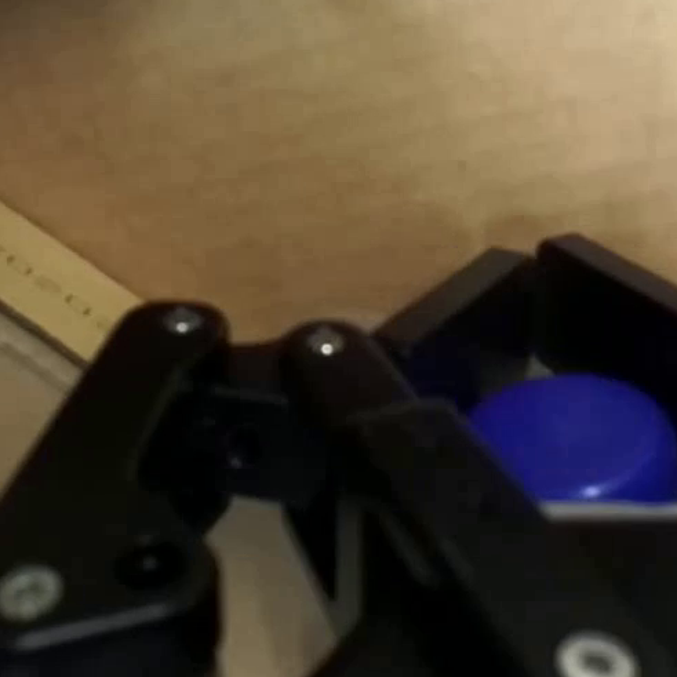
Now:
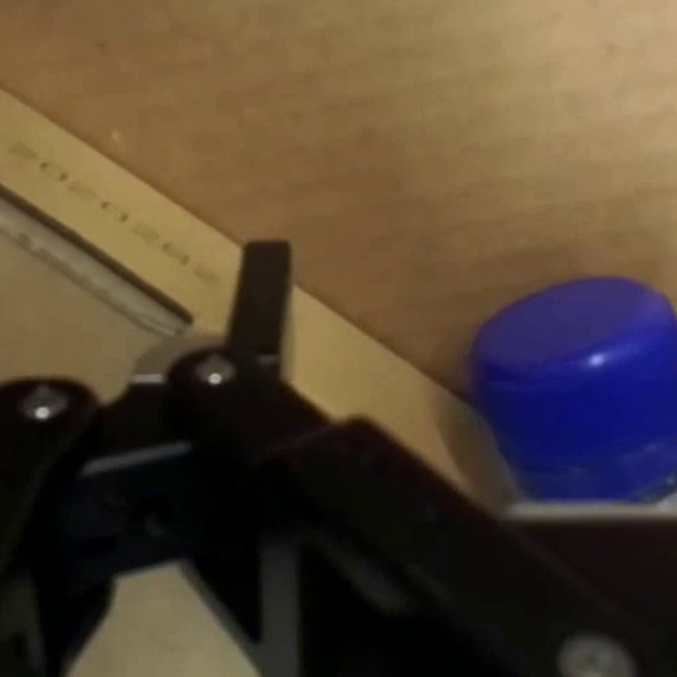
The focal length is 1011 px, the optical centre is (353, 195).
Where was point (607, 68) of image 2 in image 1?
[460, 175]
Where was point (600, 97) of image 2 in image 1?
[454, 201]
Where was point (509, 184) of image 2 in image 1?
[375, 278]
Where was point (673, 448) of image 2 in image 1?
hidden
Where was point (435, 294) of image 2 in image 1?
hidden
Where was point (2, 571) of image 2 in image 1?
on the gripper
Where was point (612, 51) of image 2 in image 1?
[464, 161]
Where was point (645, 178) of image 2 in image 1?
hidden
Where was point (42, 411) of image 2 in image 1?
on the gripper
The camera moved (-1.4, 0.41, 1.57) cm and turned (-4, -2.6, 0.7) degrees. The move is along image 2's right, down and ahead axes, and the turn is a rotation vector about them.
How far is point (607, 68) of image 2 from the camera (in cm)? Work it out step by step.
Same point in image 1: (460, 175)
Lens distortion: small
Without the rotation = (460, 175) rotated by (4, 2.6, -0.7) degrees = (506, 102)
Parallax in x = 506 - 607 = -101 px
Pixels from centre = 506 - 353 = 153 px
Depth = (focal length · move right - pixels from centre · move ahead) / parallax = (1011 · (-1.4) - 153 · 1.57) / (-101) = (-1415.4 - 240.21) / (-101) = -1655.61 / (-101) = 16.4 cm
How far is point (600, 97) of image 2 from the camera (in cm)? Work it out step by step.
Same point in image 1: (454, 201)
Lens distortion: small
Without the rotation = (454, 201) rotated by (4, 2.6, -0.7) degrees = (500, 129)
Parallax in x = 500 - 600 = -100 px
Pixels from centre = 500 - 353 = 147 px
Depth = (focal length · move right - pixels from centre · move ahead) / parallax = (1011 · (-1.4) - 147 · 1.57) / (-100) = (-1415.4 - 230.79) / (-100) = -1646.19 / (-100) = 16.5 cm
